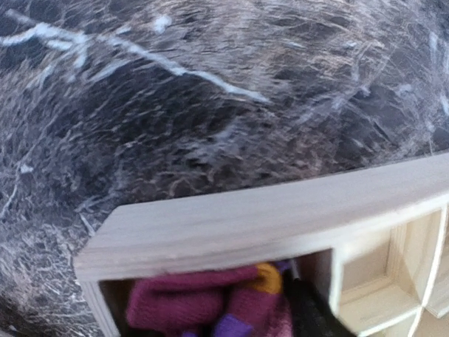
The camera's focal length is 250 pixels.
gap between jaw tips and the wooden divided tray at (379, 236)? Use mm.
The gap is 90 millimeters.

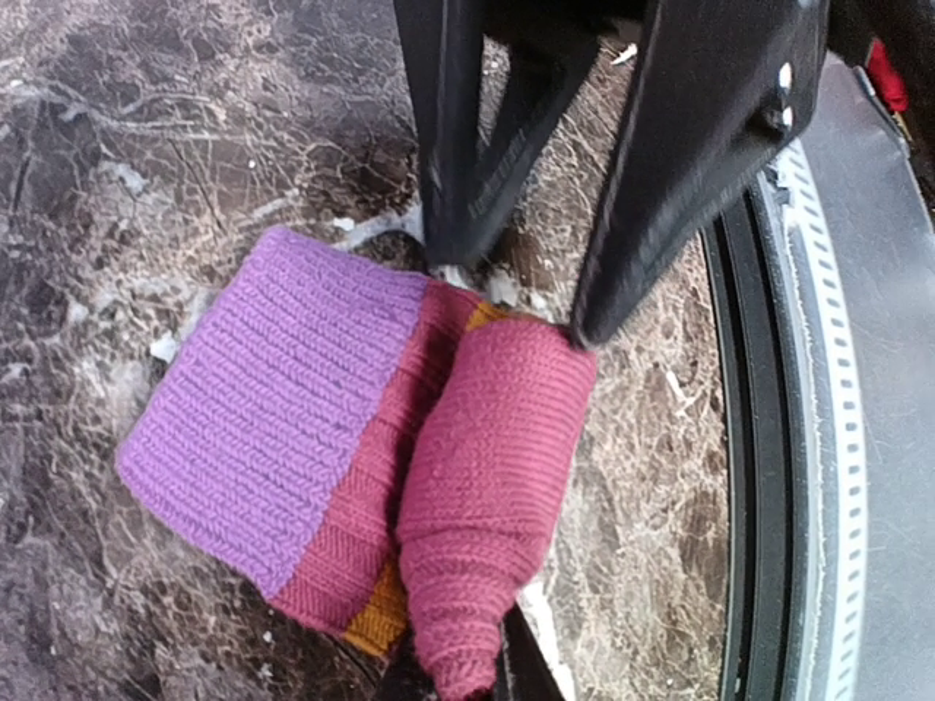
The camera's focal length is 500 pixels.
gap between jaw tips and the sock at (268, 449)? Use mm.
The gap is 50 millimeters.

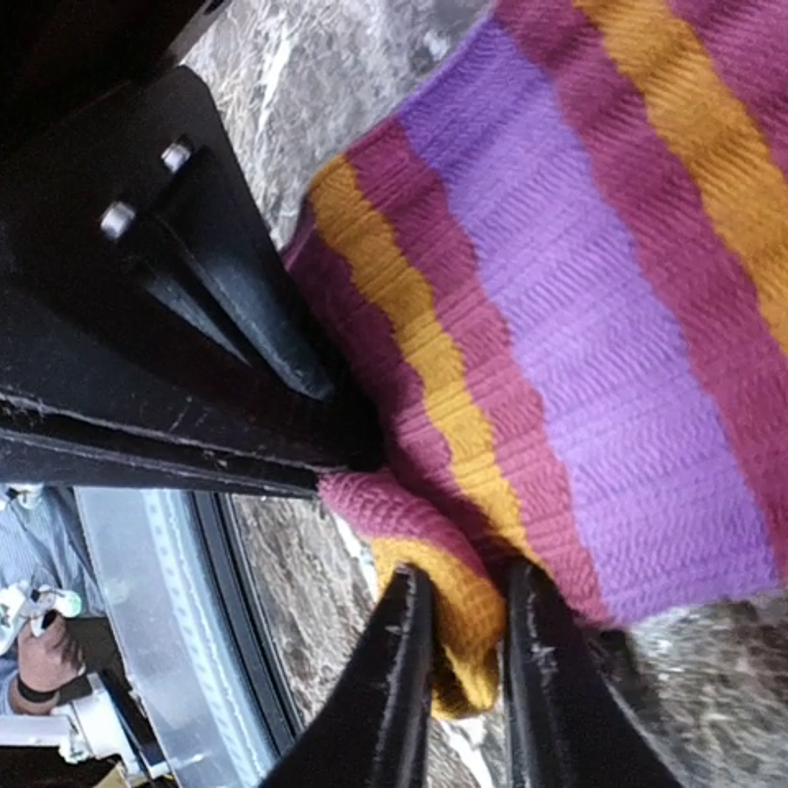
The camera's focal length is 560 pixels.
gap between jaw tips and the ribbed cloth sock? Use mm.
The gap is 52 millimeters.

